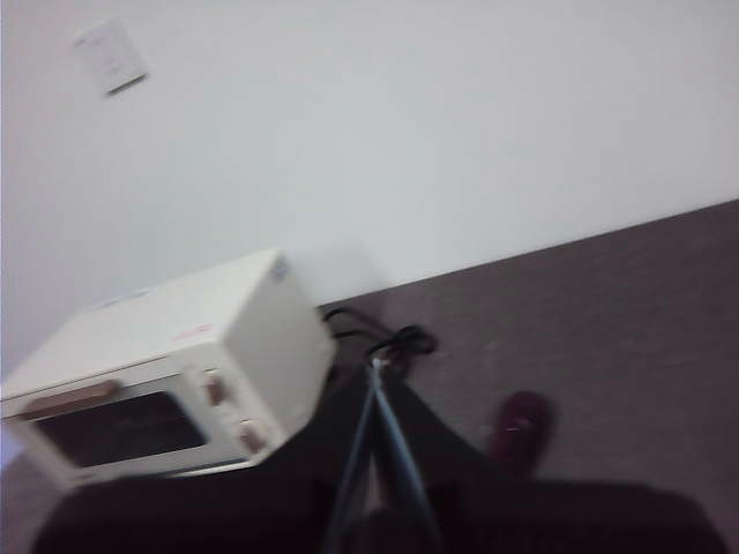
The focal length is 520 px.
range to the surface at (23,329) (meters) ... 1.138
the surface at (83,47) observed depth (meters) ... 0.746
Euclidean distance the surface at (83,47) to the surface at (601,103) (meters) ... 0.725
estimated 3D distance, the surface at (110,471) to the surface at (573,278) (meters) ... 0.660
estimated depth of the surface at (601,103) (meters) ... 0.697
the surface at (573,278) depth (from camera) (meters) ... 0.724
